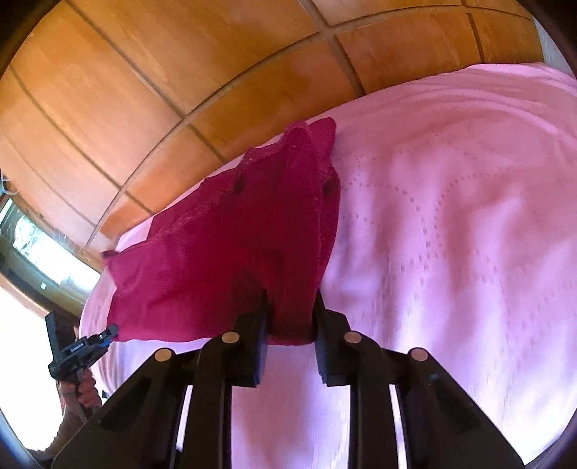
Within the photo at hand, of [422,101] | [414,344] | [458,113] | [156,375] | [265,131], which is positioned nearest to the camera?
[156,375]

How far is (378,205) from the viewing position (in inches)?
6.94

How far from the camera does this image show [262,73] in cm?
38.0

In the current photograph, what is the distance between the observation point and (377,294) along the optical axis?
0.139 metres

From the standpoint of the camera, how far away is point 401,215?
159 millimetres

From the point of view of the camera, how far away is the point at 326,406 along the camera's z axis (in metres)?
0.113

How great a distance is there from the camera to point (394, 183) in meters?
0.179

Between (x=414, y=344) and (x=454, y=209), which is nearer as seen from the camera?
(x=414, y=344)

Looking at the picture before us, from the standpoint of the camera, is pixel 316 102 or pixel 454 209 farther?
pixel 316 102

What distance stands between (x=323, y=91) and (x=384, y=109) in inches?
7.98

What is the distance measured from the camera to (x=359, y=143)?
245 millimetres

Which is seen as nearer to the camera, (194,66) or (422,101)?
(422,101)

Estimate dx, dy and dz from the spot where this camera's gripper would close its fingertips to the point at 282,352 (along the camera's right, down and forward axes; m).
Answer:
(-0.006, 0.049, 0.025)

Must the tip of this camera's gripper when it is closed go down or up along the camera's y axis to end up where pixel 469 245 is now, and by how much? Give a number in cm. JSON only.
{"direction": "up", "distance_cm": 3.3}

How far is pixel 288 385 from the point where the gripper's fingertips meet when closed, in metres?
0.068

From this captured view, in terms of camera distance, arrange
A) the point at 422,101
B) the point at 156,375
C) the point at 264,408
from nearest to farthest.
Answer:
1. the point at 156,375
2. the point at 264,408
3. the point at 422,101

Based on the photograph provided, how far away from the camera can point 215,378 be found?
57mm

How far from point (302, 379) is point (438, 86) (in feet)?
1.469

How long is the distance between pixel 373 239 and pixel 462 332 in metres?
0.096

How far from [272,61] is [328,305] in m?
0.474

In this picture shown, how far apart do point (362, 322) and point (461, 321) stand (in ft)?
0.218

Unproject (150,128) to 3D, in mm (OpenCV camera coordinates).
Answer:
(-372, -301, 459)

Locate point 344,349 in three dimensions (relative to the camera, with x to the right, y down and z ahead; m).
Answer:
(0.021, 0.040, 0.073)

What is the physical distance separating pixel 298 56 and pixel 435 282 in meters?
0.477

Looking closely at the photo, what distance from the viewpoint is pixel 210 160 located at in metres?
0.564

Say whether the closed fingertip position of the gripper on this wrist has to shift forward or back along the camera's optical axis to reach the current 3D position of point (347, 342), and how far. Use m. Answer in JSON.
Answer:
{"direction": "back", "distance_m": 0.055}

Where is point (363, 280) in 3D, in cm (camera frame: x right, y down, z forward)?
(5.3, 2.8, 15.0)
